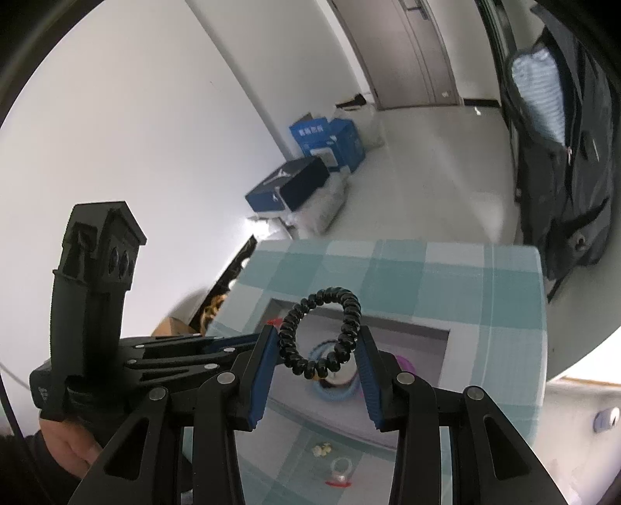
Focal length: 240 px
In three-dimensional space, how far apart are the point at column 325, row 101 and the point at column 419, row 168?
913mm

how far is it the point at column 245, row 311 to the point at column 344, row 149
1173mm

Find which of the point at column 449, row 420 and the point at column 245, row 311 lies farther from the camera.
the point at column 245, row 311

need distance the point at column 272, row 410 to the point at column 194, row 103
1164mm

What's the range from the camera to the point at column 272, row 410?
232mm

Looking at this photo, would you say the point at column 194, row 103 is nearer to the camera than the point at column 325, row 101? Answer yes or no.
yes

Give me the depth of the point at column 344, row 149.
1220mm

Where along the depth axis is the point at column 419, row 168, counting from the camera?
1121mm

